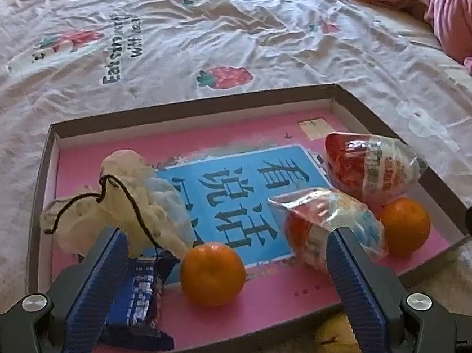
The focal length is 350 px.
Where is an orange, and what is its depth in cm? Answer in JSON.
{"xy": [212, 273], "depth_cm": 18.3}
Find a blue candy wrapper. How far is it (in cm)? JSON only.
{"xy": [138, 304], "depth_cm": 16.6}
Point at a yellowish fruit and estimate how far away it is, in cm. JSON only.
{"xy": [335, 340], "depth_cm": 15.6}
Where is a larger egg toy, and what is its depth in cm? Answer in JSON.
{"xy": [372, 166], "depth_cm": 23.7}
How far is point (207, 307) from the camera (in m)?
0.185
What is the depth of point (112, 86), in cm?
40.7
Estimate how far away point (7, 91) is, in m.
0.372
